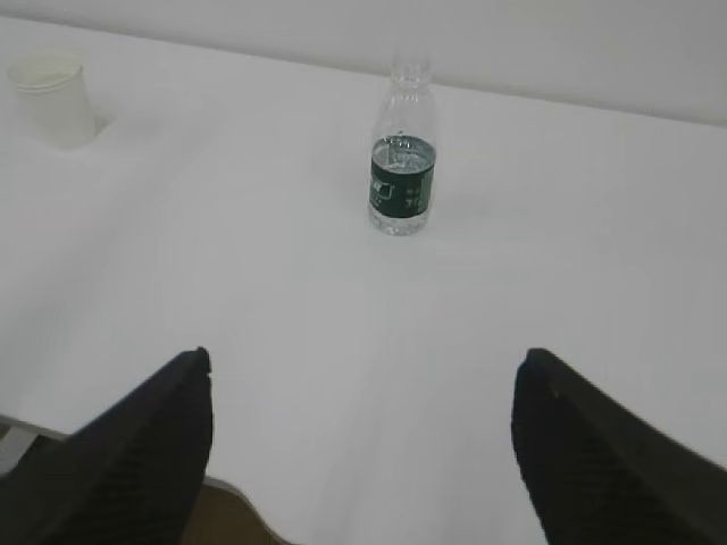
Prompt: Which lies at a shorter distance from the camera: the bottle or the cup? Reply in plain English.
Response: Should be the bottle.

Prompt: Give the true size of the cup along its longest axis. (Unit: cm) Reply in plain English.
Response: 11.6 centimetres, roughly.

